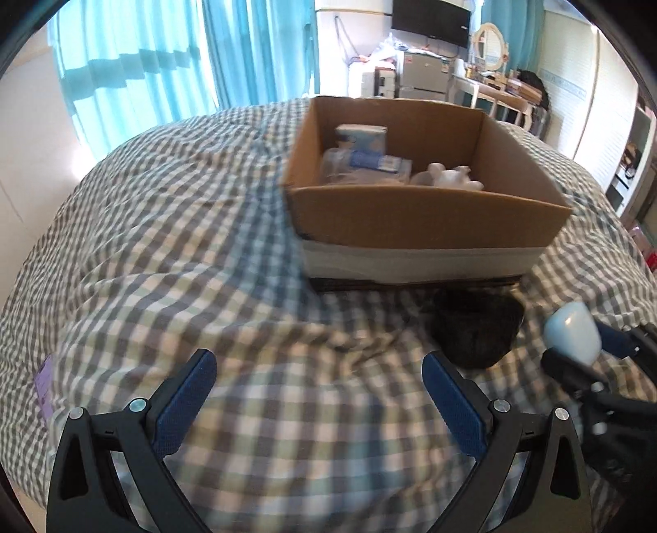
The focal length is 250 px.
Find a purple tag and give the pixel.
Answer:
(44,385)

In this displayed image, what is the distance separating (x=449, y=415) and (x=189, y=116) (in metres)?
1.857

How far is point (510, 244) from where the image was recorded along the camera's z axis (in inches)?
5.81

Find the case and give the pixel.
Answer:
(573, 331)

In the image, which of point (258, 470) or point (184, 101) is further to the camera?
point (184, 101)

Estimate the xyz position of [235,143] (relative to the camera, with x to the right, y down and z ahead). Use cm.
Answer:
(-13.6, -22.5, 35.2)

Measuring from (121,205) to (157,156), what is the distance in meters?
0.133

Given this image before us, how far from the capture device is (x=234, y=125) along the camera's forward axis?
16.98 inches

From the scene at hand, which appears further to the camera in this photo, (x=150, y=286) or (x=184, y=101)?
(x=184, y=101)

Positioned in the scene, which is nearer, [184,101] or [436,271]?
[436,271]

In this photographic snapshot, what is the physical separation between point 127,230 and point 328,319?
0.193 meters

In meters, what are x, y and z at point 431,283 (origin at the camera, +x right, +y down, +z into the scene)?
(0.091, 0.002, 0.191)

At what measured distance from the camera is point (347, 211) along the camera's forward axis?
13.8 centimetres

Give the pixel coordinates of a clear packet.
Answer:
(366,166)

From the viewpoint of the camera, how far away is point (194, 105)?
1280 mm

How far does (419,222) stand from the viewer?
0.140 m

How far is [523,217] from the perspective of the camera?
125 mm

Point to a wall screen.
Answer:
(431,20)

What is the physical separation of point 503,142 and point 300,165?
0.229m

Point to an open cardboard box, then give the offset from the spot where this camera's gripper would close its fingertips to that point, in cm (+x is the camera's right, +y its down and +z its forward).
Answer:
[427,217], offset (6.4, -7.3, 0.5)

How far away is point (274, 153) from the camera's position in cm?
33.8

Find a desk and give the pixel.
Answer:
[502,96]

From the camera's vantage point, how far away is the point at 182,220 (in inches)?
7.71
